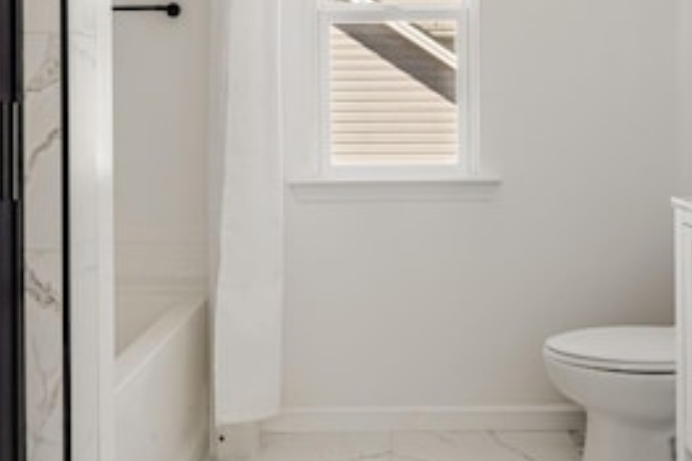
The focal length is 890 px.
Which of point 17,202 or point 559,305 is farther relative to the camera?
point 559,305

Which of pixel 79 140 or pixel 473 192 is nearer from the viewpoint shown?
pixel 79 140

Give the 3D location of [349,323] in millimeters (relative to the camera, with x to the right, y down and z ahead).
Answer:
(19, 305, 3060)

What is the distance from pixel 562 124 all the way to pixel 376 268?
2.61ft

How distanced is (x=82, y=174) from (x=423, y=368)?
6.70ft

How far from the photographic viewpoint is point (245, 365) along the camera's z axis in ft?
9.05

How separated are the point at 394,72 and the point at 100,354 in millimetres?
1952

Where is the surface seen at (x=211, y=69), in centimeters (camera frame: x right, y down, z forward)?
(-43, -53, 285)

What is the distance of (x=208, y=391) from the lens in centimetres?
301

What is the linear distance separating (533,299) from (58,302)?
2101 millimetres

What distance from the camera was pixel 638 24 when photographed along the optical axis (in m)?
2.88

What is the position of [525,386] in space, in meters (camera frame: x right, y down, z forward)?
(0.61, 0.52, 3.04)

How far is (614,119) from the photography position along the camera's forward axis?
9.59 feet

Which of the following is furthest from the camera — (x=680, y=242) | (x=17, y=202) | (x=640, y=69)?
(x=640, y=69)

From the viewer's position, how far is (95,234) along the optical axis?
4.03ft

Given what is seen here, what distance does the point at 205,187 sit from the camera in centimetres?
303

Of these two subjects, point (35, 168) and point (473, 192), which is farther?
point (473, 192)

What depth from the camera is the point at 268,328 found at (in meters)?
2.79

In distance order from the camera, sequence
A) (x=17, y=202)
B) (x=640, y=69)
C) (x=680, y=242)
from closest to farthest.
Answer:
(x=17, y=202) → (x=680, y=242) → (x=640, y=69)

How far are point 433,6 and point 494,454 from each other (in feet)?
4.84

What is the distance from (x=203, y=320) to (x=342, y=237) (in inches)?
20.8

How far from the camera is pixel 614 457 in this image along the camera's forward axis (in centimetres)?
236

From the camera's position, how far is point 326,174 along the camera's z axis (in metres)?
3.02
